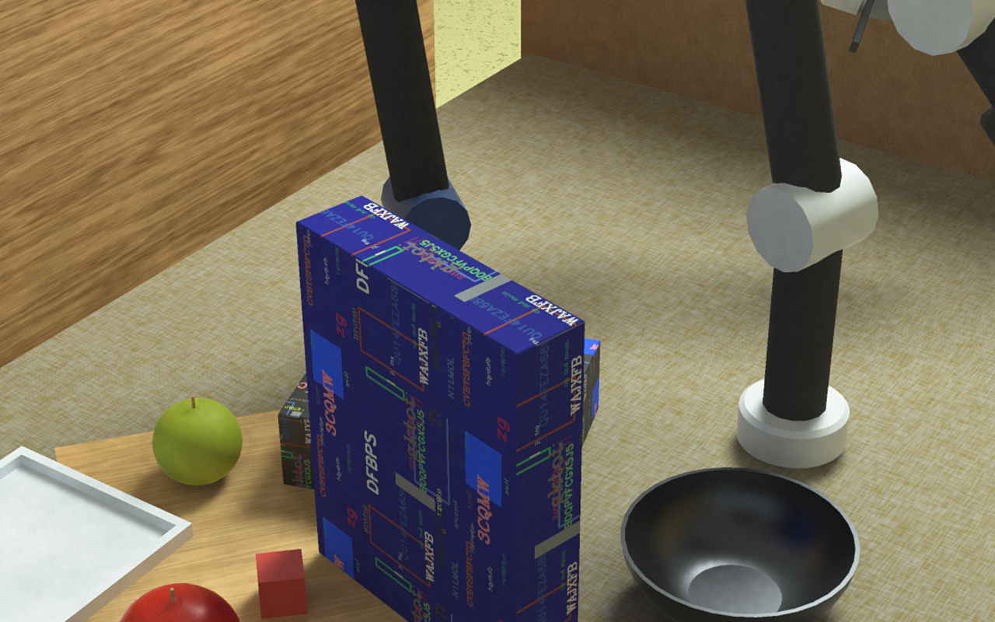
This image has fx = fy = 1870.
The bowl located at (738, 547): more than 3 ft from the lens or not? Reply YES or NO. YES
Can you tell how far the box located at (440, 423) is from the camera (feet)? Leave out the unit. 3.8
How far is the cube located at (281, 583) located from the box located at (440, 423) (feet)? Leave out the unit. 0.6
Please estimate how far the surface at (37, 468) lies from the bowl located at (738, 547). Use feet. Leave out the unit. 1.7
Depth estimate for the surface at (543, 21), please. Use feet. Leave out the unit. 6.7
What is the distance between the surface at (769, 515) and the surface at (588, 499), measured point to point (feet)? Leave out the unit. 0.5
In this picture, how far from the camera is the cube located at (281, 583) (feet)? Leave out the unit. 4.1
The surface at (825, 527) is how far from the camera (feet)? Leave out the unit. 4.3
